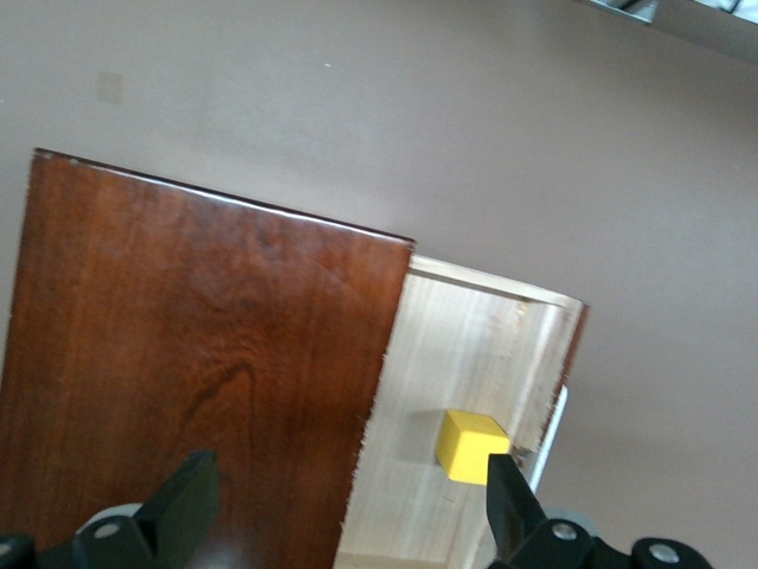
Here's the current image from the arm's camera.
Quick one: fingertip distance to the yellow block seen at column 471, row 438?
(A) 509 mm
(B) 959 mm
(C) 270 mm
C
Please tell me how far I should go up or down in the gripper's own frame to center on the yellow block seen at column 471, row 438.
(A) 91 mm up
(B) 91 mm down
B
